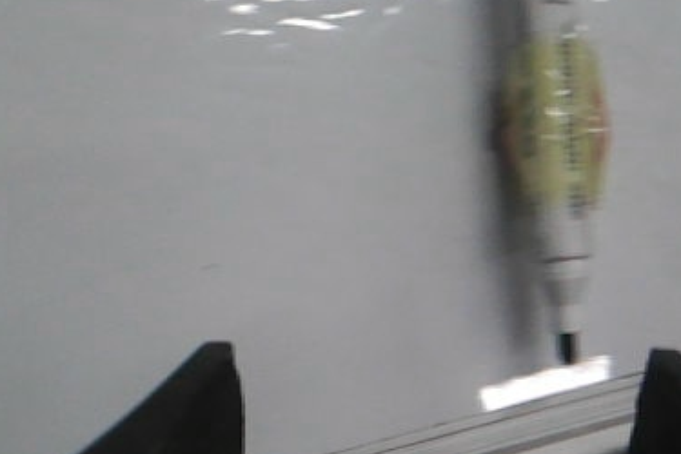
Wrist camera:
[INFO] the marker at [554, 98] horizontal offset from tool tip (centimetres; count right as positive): +3
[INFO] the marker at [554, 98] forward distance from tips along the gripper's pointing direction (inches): 5
